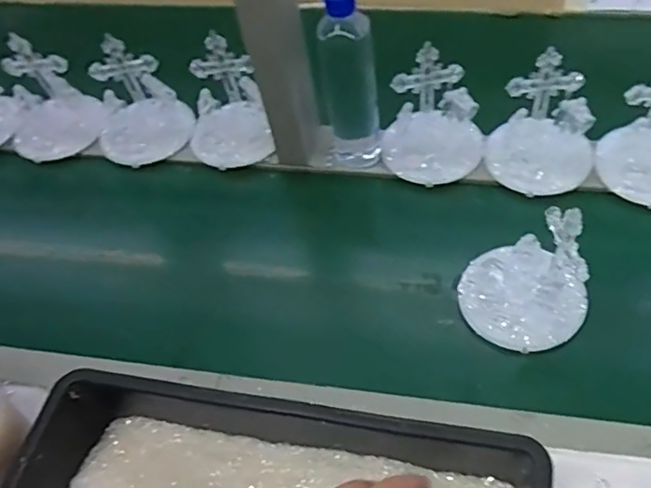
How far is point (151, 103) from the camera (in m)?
0.706
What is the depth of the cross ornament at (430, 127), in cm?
70.1
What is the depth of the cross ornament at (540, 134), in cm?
67.4
